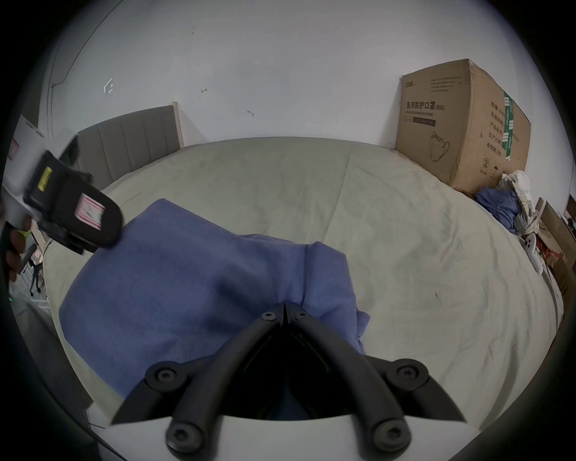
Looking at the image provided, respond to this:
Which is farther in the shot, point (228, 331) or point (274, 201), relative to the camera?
point (274, 201)

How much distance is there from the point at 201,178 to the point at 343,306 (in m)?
0.41

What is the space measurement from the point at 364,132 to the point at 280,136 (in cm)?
52.1

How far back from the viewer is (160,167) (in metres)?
0.55

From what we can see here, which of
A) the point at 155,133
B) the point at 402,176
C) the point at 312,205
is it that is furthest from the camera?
the point at 155,133

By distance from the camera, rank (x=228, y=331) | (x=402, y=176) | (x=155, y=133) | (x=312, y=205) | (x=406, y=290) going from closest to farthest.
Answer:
(x=228, y=331) → (x=406, y=290) → (x=312, y=205) → (x=402, y=176) → (x=155, y=133)

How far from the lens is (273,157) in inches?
19.55

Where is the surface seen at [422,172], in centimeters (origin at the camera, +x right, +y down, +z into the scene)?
(50.1, -21.9, 48.1)

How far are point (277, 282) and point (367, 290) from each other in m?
0.09

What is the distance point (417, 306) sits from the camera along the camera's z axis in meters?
0.12

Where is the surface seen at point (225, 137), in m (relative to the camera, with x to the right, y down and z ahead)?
(-0.435, -0.649, 1.012)

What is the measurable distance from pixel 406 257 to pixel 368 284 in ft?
0.23

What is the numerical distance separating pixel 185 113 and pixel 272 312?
143.6cm

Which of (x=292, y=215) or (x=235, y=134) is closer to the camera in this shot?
(x=292, y=215)

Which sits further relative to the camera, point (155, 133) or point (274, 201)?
point (155, 133)

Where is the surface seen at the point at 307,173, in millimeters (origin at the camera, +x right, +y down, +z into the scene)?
(43, -129, 368)

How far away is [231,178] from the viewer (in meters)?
0.36

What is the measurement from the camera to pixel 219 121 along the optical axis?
944 mm

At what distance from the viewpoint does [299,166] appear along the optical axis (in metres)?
0.41

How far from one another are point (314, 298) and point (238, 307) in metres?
0.05

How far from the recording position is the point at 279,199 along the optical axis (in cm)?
27.1

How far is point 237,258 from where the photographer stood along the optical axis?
0.13m

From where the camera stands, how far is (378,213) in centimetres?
23.8
